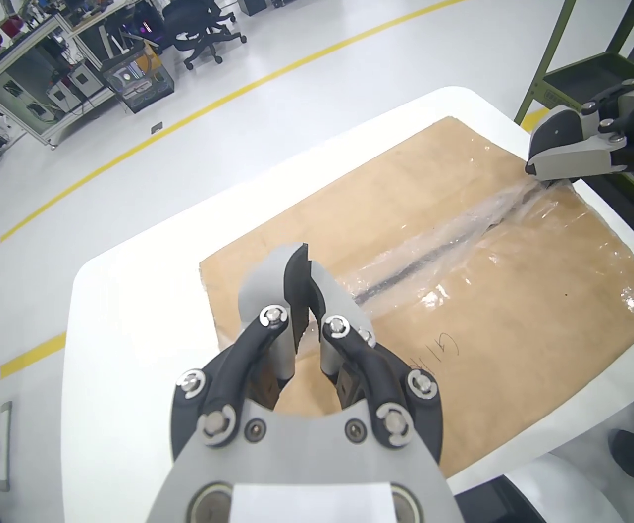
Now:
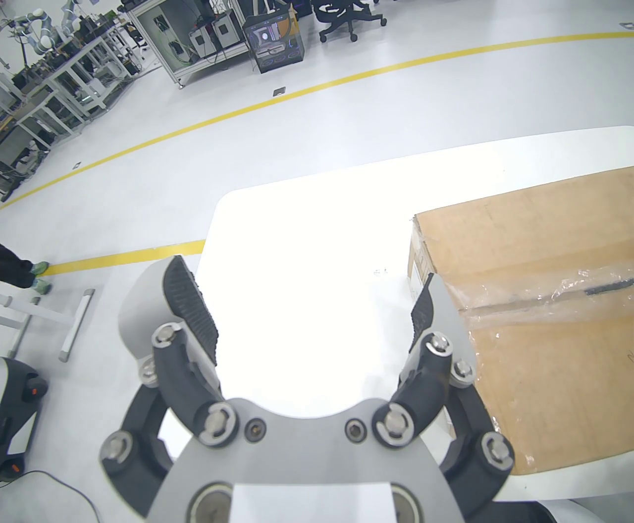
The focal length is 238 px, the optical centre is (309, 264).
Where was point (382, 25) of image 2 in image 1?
[243, 41]
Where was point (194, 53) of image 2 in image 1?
[57, 109]
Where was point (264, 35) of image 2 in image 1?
[126, 76]
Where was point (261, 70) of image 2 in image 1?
[134, 110]
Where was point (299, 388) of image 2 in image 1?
hidden
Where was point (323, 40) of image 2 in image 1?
[190, 68]
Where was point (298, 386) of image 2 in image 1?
hidden
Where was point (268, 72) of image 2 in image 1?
[142, 111]
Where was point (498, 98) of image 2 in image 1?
[360, 88]
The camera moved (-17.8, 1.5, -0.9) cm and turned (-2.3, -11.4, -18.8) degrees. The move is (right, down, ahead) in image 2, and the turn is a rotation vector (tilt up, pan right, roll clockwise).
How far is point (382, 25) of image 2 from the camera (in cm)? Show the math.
Same point in image 1: (243, 41)
Lens distortion: too large to triangulate
Estimated depth ≈ 215.4 cm
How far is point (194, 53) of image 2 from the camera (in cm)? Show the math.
Same point in image 1: (57, 109)
Lens distortion: too large to triangulate
Estimated depth ≈ 262.3 cm
